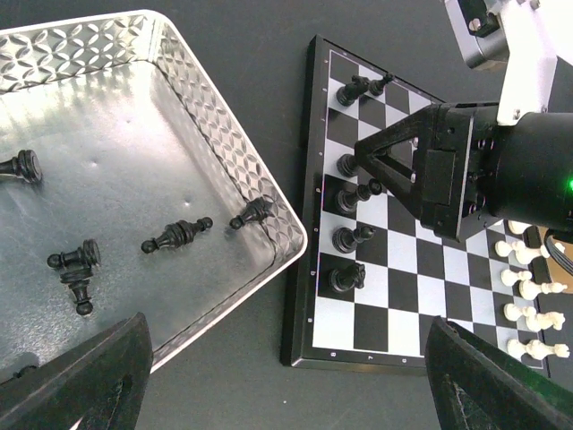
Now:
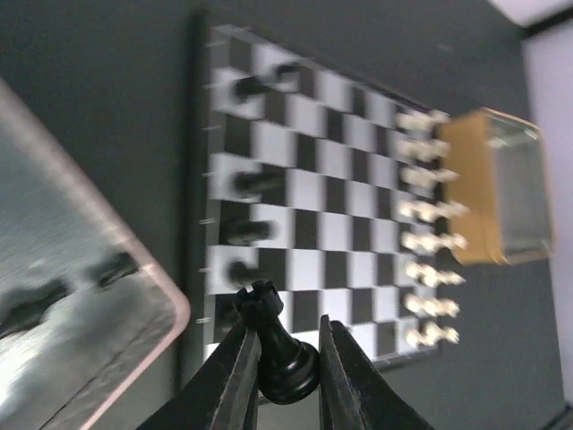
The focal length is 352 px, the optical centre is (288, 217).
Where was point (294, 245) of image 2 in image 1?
[392, 227]
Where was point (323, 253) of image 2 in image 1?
[419, 240]
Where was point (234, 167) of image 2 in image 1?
[340, 151]
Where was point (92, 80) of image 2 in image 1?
[238, 80]
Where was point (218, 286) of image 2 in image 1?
[327, 246]
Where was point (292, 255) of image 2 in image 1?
[389, 236]
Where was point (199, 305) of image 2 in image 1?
[311, 260]
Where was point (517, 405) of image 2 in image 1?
out of view
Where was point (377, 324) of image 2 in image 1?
[475, 324]
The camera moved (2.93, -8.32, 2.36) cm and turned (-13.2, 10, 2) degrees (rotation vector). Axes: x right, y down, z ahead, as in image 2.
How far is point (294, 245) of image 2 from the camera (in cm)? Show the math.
In image 1: (392, 227)
Lens distortion: small
Corrected for the turn = (392, 227) rotated by (13.2, -10, -2) degrees = (328, 143)
Shift in y = 143 - 245 = -102 px
Pixels from centre = 143 - 217 = -74 px
Depth = (focal length * move down - pixels from centre * move ahead) / shift = (352 * (-8.32) - (-74) * 2.36) / (-102) = (-2928.64 - (-174.64)) / (-102) = -2754 / (-102) = 27.0 cm
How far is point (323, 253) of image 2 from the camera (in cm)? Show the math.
In image 1: (419, 240)
Lens distortion: small
Corrected for the turn = (419, 240) rotated by (13.2, -10, -2) degrees = (353, 156)
Shift in y = 156 - 253 = -97 px
Pixels from centre = 156 - 217 = -61 px
Depth = (focal length * move down - pixels from centre * move ahead) / shift = (352 * (-8.32) - (-61) * 2.36) / (-97) = (-2928.64 - (-143.96)) / (-97) = -2784.68 / (-97) = 28.7 cm
